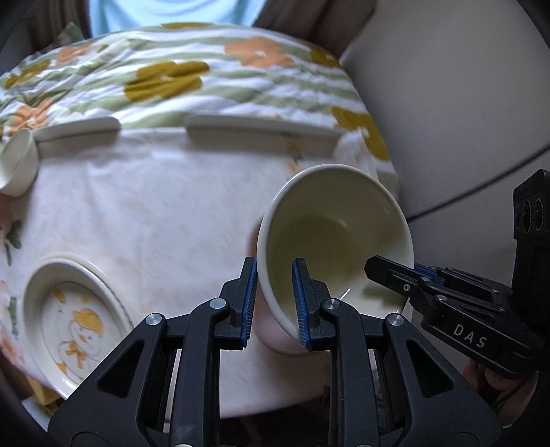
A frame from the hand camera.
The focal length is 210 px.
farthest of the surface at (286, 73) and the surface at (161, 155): The surface at (286, 73).
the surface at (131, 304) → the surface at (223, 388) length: 5.2 inches.
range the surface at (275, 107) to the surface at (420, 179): 23.3 inches.
